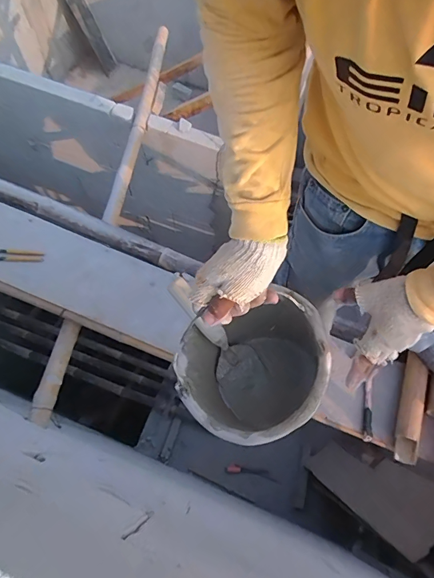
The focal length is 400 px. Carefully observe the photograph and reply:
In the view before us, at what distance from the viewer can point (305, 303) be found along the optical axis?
1.918ft

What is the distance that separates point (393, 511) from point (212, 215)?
1581mm

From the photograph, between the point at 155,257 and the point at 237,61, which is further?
the point at 155,257

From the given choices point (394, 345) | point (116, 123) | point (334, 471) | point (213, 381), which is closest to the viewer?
point (394, 345)

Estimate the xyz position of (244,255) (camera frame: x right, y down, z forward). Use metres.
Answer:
(0.030, -0.036, 0.425)

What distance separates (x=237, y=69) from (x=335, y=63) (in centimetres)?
11.5

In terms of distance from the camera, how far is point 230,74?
0.361m

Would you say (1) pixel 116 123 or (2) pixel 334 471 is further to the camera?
(2) pixel 334 471

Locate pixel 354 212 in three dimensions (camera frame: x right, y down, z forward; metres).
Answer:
(0.187, -0.105, 0.531)

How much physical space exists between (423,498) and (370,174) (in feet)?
5.816

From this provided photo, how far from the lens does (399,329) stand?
48.2cm

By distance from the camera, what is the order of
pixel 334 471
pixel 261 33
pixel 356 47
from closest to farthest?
pixel 356 47
pixel 261 33
pixel 334 471

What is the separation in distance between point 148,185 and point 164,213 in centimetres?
20.3

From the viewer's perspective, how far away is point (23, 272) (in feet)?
4.197

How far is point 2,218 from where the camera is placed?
136.1 centimetres

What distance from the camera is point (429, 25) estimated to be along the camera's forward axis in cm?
19.8

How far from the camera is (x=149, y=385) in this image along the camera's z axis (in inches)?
106.06

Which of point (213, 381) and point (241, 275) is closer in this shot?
point (241, 275)

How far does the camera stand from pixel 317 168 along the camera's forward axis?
53.6 centimetres

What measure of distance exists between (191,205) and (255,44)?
5.777 ft

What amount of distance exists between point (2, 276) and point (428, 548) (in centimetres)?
174.8

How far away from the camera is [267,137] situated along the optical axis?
392 mm

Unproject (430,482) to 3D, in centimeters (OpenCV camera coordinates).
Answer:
(93.5, 84.3, 176.5)
